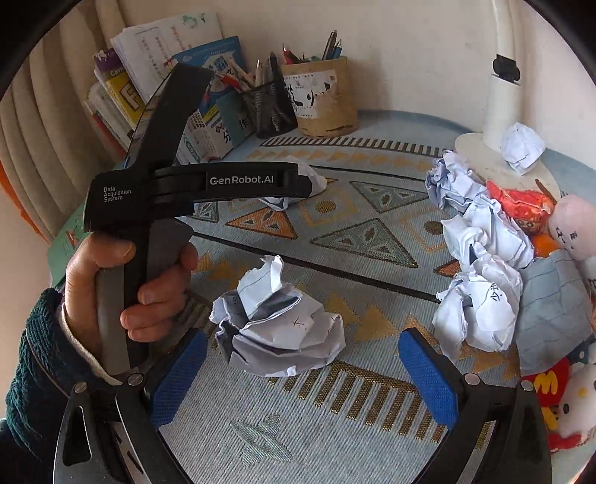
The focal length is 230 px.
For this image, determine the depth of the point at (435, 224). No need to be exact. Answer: About 17 cm.
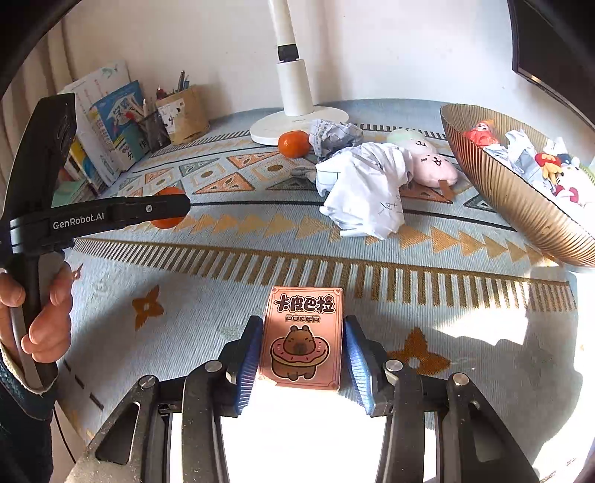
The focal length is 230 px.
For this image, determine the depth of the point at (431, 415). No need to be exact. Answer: About 9 cm.
